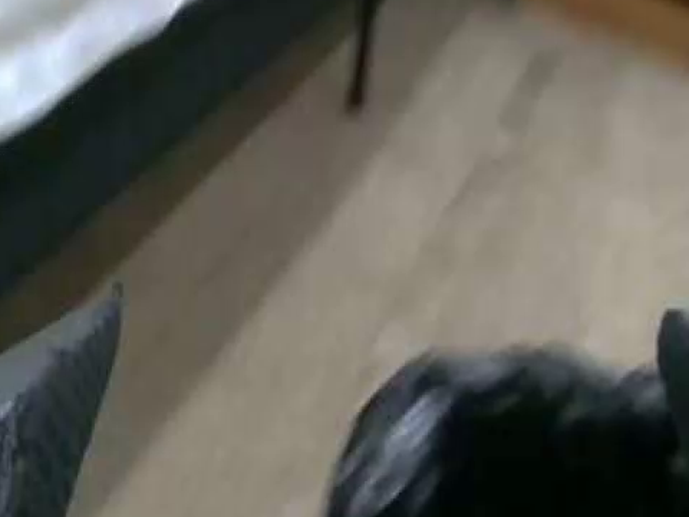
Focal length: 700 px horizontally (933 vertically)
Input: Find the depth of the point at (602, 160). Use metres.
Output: 1.144 m
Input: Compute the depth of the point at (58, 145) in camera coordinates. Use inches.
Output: 16.6 in
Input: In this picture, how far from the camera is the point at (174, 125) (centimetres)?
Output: 55.2 cm
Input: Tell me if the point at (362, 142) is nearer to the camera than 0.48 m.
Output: No
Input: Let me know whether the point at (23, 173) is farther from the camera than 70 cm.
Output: No
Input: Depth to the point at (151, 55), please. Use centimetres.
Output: 48.9 cm
